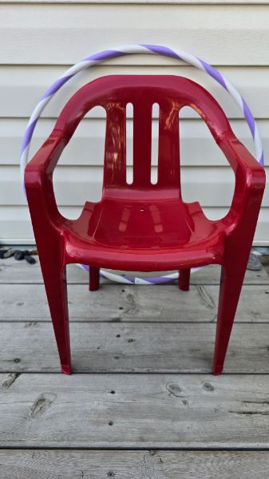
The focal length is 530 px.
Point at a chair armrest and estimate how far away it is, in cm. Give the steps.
Position in the image: (243, 178)
Endpoints: (231, 132), (247, 212)
Span in the image = sqrt((247 - 231)^2 + (212 - 132)^2) = 82 px
Actual span ≈ 12.9 cm
Distance = focal length * actual span / span in the image = 530 * 12.9 / 82 = 83.4 cm
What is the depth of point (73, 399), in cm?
92.1
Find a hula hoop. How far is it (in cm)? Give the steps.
Position in the image: (120, 53)
Endpoints: (22, 185), (214, 68)
Span in the image = sqrt((214 - 22)^2 + (185 - 68)^2) = 225 px
Actual span ≈ 46.8 cm
Distance = focal length * actual span / span in the image = 530 * 46.8 / 225 = 110.2 cm
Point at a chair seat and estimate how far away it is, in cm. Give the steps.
Position in the image: (144, 235)
Endpoints: (65, 235), (223, 235)
Span in the image = 223 - 65 = 158 px
Actual span ≈ 27.8 cm
Distance = focal length * actual span / span in the image = 530 * 27.8 / 158 = 93.3 cm
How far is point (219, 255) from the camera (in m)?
0.847
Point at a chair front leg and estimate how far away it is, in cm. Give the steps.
Position in the image: (57, 305)
Endpoints: (48, 251), (69, 374)
Span in the image = sqrt((69 - 48)^2 + (374 - 251)^2) = 125 px
Actual span ≈ 21.1 cm
Distance = focal length * actual span / span in the image = 530 * 21.1 / 125 = 89.5 cm
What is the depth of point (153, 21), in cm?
111.9
